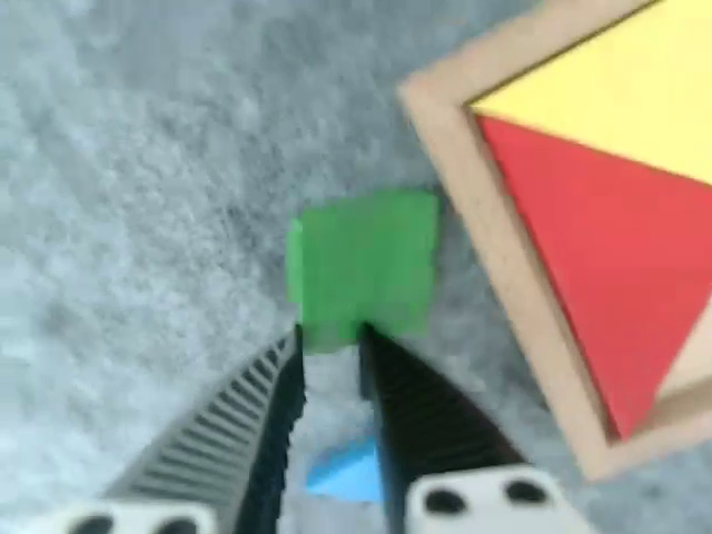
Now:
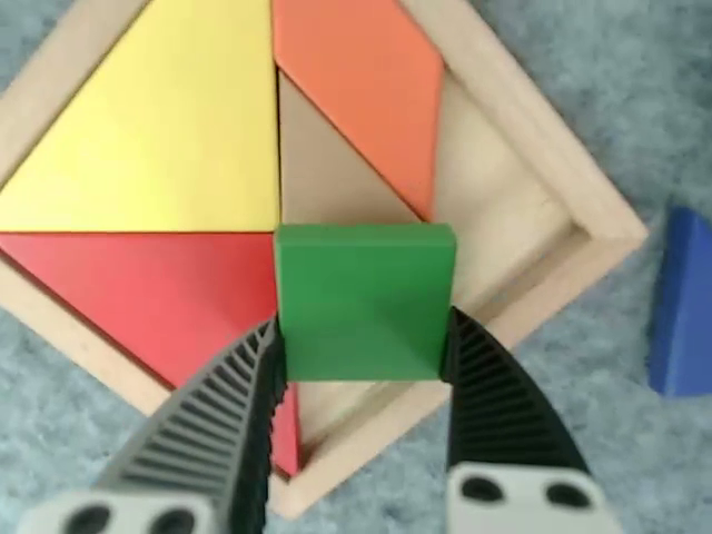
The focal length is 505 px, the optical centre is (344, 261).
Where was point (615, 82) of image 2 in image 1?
out of view
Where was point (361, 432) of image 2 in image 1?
[662, 438]
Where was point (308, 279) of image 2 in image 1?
out of view
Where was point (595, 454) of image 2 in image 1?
out of view
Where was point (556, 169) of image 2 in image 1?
out of view
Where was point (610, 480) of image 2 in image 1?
out of view
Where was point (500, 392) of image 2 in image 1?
on the gripper
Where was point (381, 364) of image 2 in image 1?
out of view
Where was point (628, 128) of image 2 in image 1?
out of view
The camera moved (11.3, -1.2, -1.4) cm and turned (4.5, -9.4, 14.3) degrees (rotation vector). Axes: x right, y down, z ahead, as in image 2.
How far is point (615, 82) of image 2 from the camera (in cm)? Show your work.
Match in image 1: out of view, so can't triangulate
Estimated depth: about 11.0 cm
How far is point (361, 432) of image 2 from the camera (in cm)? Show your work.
Match in image 1: (662, 438)
Lens distortion: small
Without the rotation = (662, 438) rotated by (-4.5, 9.4, -14.3) degrees = (851, 401)
Parallax in x = 851 - 361 = 490 px
Pixels from centre = 851 - 344 = 507 px
Depth = (focal length * move right - pixels from centre * move ahead) / parallax = (505 * 11.3 - 507 * (-1.4)) / 490 = (5706.5 - (-709.8)) / 490 = 6416.3 / 490 = 13.1 cm
